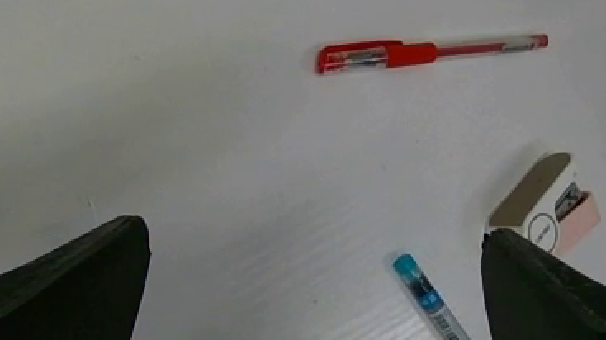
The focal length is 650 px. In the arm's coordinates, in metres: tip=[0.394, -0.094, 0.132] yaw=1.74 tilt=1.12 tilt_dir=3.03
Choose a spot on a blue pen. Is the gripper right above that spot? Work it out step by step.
Blue pen: at (405, 266)
Spot straight below the gripper: (168, 251)
Error right in the image ≈ 0.110 m
Error up in the image ≈ -0.005 m
Image right, in the arm's axes = (cos(yaw), sin(yaw)) = (cos(1.74), sin(1.74)) = (-0.168, 0.986)
Image up, in the arm's axes = (-sin(yaw), cos(yaw)) = (-0.986, -0.168)
Move = error right × image right + error up × image up = 0.110 × (-0.168, 0.986) + (-0.005) × (-0.986, -0.168) = (-0.014, 0.109) m
Target = tip + move = (0.394, -0.094) + (-0.014, 0.109) = (0.380, 0.015) m
Length of the move = √((-0.014)² + 0.109²) = 0.110 m
Lined up (within 0.02 m)? 0.110 ≥ 0.02, so no
